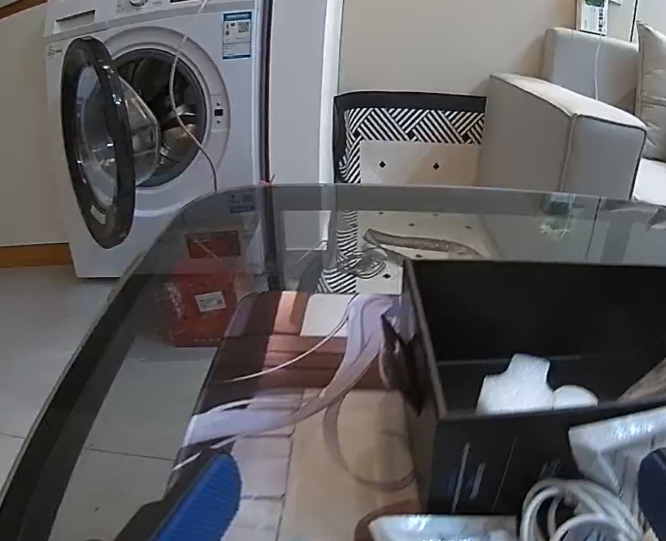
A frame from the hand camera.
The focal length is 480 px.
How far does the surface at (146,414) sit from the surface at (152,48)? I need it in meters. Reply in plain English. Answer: roughly 1.01 m
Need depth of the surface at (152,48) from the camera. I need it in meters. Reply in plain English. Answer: It's roughly 1.00 m from the lens.
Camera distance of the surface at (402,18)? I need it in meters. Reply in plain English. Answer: The surface at (402,18) sits about 1.45 m away.
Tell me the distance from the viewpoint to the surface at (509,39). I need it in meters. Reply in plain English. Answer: The depth is 1.43 m.
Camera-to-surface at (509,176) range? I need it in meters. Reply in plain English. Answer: Somewhere near 1.25 m.
